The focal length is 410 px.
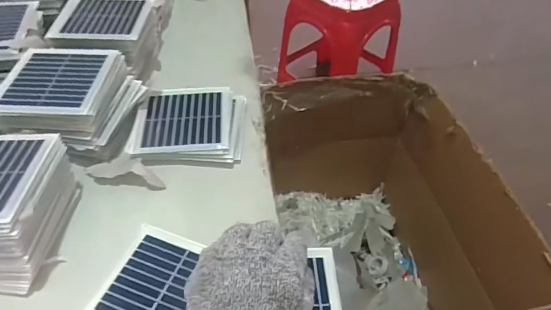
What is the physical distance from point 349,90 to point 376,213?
0.375 metres

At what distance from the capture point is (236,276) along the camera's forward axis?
264 mm

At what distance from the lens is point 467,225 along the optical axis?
78.4 cm

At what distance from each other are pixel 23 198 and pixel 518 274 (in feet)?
2.266

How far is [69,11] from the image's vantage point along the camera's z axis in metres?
0.486

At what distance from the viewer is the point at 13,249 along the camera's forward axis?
0.947ft

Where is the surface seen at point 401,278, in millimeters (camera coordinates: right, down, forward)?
(311, 305, 1018)

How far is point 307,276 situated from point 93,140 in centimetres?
23.3

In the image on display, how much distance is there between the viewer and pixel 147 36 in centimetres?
50.0

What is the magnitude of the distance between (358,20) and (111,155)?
3.723 ft

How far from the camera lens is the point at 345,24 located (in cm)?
137.5

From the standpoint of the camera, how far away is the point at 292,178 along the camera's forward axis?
1135 mm

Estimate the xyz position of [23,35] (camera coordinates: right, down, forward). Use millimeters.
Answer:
(-280, -133, 457)

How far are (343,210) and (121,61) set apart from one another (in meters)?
0.866

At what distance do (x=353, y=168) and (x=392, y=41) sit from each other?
717 millimetres

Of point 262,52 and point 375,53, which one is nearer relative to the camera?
point 375,53

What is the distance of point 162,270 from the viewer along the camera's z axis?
0.326 m

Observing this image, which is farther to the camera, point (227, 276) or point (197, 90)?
point (197, 90)

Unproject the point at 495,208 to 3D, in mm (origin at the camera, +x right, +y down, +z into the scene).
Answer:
(378, 92, 705)

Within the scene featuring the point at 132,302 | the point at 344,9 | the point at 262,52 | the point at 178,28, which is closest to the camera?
the point at 132,302

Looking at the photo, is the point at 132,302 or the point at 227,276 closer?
the point at 227,276

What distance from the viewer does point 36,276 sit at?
0.325m

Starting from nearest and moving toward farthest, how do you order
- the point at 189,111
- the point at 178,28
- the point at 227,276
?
the point at 227,276
the point at 189,111
the point at 178,28
